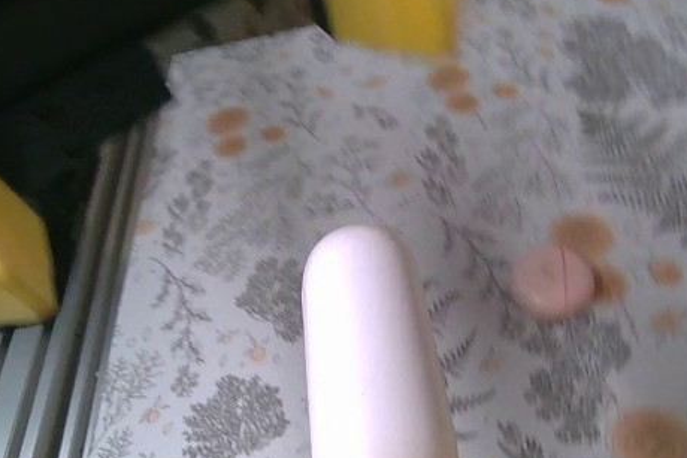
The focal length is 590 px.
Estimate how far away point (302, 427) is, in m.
0.33
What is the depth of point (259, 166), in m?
0.48
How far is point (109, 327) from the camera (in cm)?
40.2
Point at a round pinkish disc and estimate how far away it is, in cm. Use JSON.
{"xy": [553, 281], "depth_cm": 34.1}
